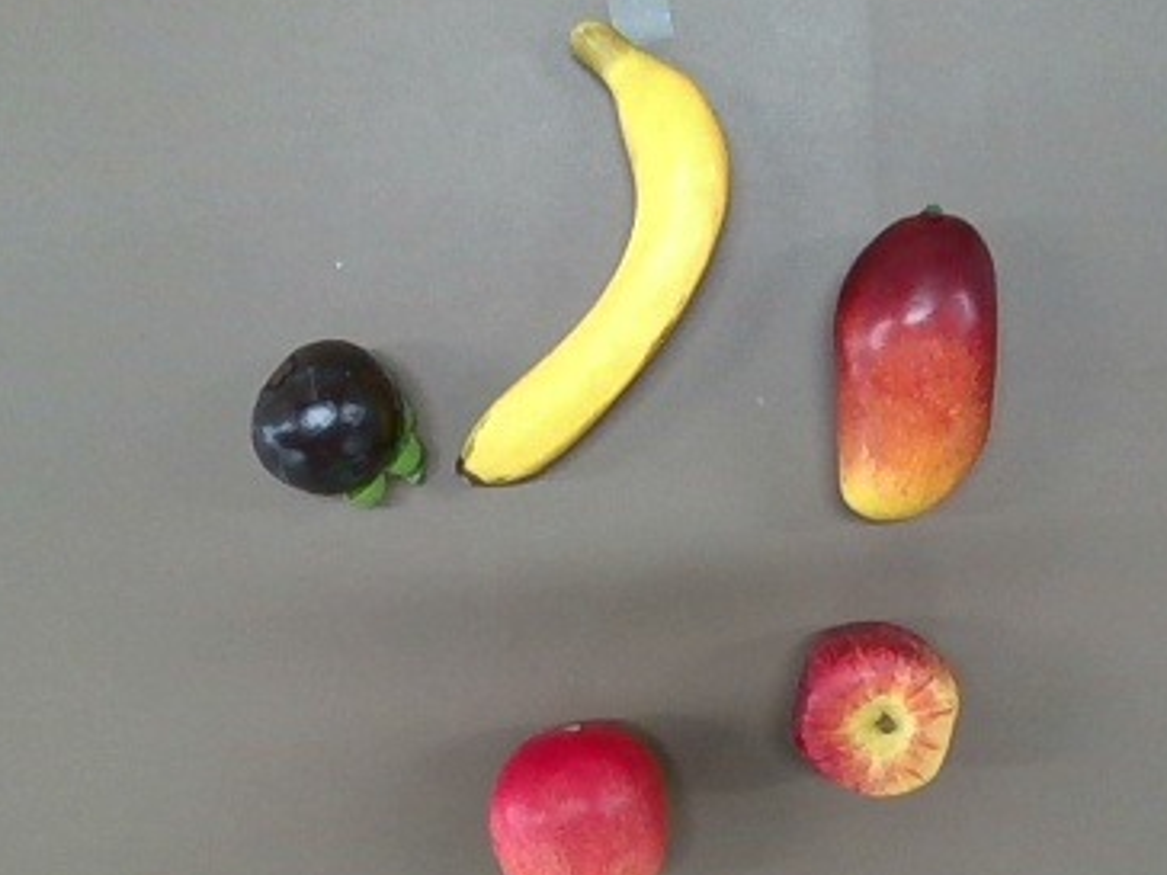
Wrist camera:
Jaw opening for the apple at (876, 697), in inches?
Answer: Somewhere near 2.4 inches.
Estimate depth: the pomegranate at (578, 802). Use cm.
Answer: Approximately 49.8 centimeters.
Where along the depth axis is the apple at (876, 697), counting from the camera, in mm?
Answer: 488 millimeters from the camera.
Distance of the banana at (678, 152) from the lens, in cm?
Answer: Somewhere near 48.0 centimeters.
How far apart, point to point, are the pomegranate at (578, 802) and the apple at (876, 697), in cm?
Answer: About 12.6 centimeters.
